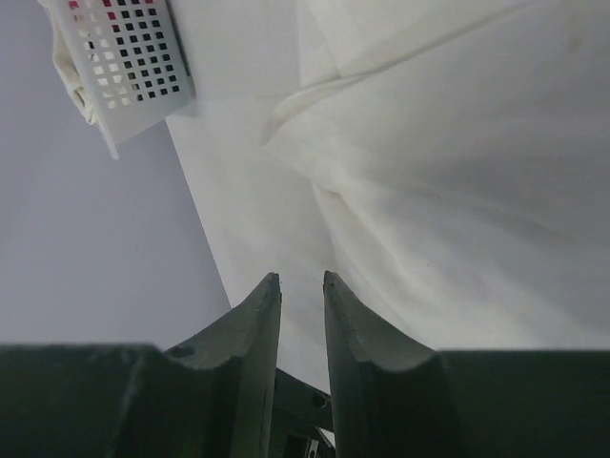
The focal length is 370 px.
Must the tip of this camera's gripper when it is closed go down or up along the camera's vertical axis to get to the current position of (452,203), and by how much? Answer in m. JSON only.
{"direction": "up", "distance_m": 0.029}

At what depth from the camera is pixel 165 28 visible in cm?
37.4

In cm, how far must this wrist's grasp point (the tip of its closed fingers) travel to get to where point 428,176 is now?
6.5

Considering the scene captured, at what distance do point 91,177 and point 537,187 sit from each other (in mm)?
717

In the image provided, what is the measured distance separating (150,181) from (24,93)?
0.230m

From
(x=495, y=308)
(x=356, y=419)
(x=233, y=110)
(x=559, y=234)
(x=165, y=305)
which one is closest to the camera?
(x=356, y=419)

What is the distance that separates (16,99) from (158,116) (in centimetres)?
36.6

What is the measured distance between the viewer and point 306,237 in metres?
0.304

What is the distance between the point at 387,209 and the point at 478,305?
0.059 m

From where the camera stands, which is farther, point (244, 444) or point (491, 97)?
point (491, 97)

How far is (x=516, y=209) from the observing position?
0.124 m

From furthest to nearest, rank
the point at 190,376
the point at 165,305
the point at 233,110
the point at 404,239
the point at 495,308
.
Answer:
the point at 165,305 → the point at 233,110 → the point at 404,239 → the point at 495,308 → the point at 190,376

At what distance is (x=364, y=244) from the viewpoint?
20.9cm

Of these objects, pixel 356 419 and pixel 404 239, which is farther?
pixel 404 239

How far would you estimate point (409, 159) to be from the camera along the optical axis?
0.156 metres

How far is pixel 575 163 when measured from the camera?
10.4cm

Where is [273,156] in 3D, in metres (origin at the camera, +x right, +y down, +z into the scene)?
(-0.027, -0.062, 0.300)

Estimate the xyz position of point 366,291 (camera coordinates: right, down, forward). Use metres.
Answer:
(0.037, 0.035, 0.230)

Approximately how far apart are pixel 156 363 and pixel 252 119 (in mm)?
296

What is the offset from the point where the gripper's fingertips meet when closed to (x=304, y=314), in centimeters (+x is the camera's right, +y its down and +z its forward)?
(0.0, 6.5, 23.6)

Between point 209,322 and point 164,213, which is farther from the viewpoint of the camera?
point 209,322

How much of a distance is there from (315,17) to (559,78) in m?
0.114

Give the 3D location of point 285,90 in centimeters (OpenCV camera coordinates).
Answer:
(-1.3, -9.4, 24.2)

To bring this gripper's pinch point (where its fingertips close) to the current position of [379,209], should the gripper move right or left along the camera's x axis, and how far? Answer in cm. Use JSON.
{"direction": "right", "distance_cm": 3.8}

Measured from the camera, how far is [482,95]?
119mm

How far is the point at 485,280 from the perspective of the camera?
144 millimetres

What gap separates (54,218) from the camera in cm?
64.7
